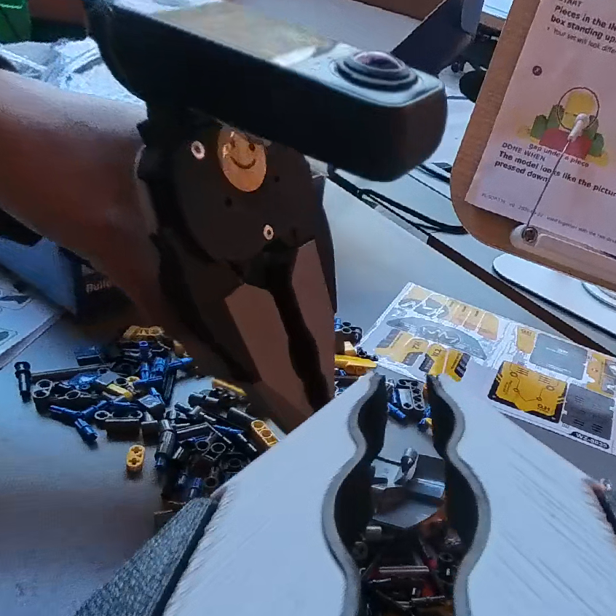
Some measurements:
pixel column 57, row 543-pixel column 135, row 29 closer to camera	Pixel column 135, row 29
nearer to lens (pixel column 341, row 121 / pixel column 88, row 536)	Pixel column 341, row 121
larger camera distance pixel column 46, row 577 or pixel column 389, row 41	Pixel column 389, row 41
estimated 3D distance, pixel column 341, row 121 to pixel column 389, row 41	498 mm
